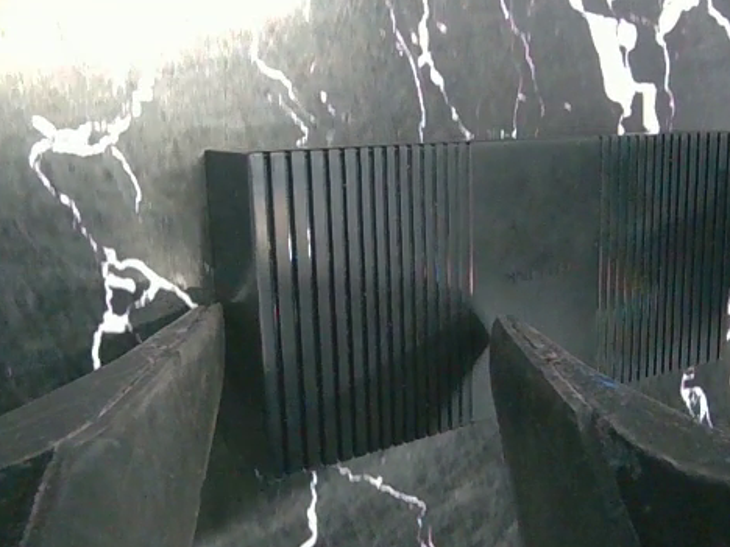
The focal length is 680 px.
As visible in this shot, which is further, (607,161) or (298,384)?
(607,161)

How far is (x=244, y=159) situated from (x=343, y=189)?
0.83 inches

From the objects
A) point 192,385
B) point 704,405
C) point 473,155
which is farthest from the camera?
point 704,405

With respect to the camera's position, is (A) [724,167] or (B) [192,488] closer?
(B) [192,488]

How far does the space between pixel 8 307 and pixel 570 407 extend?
0.350 ft

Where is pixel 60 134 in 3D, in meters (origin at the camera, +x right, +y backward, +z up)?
(-0.060, -0.132, 0.027)

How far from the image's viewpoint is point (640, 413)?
8.9 cm

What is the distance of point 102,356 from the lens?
143mm

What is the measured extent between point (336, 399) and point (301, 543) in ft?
0.168

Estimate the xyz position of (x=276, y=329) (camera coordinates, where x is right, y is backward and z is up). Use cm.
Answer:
(-1.8, -13.6, -1.1)

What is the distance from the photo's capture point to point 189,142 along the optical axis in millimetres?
144

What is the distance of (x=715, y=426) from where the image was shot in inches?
9.63

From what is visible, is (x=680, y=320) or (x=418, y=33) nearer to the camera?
(x=418, y=33)

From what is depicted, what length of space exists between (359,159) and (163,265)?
48mm

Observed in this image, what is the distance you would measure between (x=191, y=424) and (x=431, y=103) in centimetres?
9.7

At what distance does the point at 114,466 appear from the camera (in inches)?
3.36

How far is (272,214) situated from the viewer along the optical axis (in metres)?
0.131

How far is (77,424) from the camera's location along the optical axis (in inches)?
3.31

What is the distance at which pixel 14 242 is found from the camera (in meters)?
0.131

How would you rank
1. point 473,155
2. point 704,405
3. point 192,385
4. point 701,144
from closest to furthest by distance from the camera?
point 192,385 → point 473,155 → point 701,144 → point 704,405

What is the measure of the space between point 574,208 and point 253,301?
0.081 metres

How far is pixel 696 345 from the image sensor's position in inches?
7.45

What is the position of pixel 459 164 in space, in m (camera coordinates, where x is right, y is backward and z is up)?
(0.021, -0.146, 0.024)
